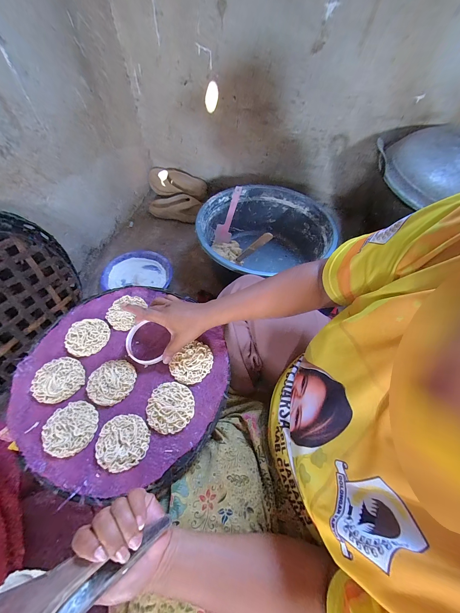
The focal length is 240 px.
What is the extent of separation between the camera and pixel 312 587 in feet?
0.86

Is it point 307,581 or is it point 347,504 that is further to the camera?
point 307,581

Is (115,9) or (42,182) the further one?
(115,9)

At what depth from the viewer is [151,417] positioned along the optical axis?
37.5 cm

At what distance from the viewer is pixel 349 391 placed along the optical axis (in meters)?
0.26

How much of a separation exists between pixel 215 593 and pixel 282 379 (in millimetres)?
282

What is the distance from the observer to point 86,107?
2.143 ft

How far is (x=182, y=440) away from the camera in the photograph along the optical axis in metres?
0.37

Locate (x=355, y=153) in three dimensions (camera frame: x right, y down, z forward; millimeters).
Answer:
(429, -523, 819)

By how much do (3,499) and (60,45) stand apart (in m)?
0.97

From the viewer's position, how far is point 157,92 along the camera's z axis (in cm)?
80.2

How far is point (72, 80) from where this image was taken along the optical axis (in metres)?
0.59

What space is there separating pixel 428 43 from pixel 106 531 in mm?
1093

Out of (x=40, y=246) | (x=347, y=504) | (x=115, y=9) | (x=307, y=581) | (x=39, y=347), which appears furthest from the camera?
(x=115, y=9)

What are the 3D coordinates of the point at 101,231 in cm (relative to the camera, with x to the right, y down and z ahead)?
(-43.2, -25.4, 80.7)

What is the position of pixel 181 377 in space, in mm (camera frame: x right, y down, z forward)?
(-83, 122, 412)

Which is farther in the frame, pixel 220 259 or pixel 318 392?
pixel 220 259

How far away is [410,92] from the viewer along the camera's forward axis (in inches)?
26.60

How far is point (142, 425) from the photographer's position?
374 millimetres

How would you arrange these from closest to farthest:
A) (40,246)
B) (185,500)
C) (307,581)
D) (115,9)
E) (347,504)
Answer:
1. (347,504)
2. (307,581)
3. (185,500)
4. (40,246)
5. (115,9)

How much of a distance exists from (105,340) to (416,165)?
0.79 m

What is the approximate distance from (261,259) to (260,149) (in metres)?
0.42

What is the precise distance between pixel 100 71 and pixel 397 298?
95.5cm
